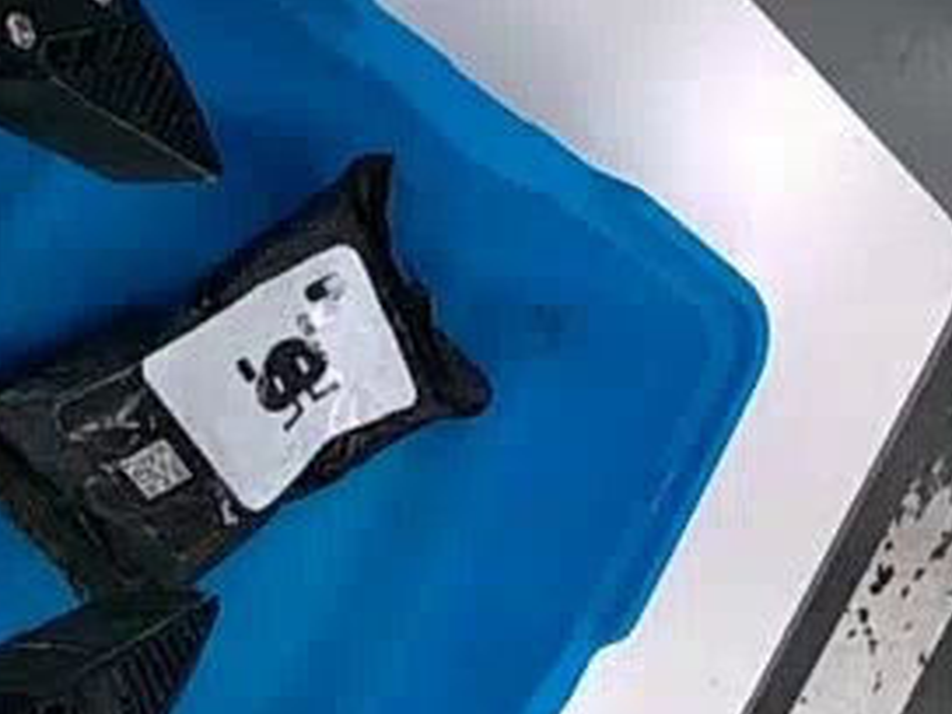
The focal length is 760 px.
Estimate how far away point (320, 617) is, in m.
0.276
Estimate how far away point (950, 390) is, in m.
1.641
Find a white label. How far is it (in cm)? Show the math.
Position in the image: (285, 376)
Edges: (197, 439), (383, 308)
Span in pixels = sqrt((383 - 197)^2 + (439 - 308)^2) = 228 px
Physical span ≈ 6.3 cm
Depth = focal length * physical span / span in pixels = 760 * 6.3 / 228 = 21.0 cm
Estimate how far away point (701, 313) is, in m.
0.231
